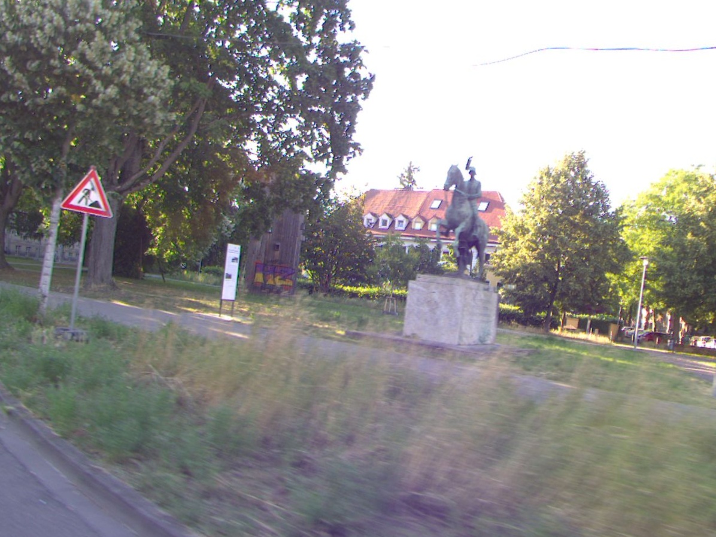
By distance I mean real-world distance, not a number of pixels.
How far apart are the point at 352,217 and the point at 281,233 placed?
14.6 meters

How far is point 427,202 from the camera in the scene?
73.5 meters

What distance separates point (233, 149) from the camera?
25.3 m

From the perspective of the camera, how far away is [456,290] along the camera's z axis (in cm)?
1531

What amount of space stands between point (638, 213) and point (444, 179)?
3828 centimetres

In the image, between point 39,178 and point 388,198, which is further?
point 388,198

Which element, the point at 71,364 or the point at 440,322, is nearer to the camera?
the point at 71,364

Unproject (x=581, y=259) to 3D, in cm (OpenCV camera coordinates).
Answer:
(1498, -63, 3829)

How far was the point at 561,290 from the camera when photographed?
3690cm

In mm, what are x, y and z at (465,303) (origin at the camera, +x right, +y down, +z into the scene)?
(2875, 899, 15474)

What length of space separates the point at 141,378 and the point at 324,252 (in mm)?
46935

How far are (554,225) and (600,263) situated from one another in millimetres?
3910

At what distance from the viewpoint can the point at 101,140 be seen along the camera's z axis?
1154cm

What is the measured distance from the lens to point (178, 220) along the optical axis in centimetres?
2765

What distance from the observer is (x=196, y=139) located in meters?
23.0

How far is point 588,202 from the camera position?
3779cm

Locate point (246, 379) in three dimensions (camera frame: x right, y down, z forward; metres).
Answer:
(-1.15, 1.14, 6.38)

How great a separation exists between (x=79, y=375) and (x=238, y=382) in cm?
174

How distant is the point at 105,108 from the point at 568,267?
3244 centimetres

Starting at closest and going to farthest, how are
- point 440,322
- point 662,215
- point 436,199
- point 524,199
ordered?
point 440,322 → point 524,199 → point 662,215 → point 436,199

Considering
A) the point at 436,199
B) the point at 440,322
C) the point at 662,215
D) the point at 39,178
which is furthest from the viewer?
the point at 436,199

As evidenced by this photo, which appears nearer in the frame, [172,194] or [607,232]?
[172,194]

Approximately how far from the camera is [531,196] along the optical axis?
133 feet
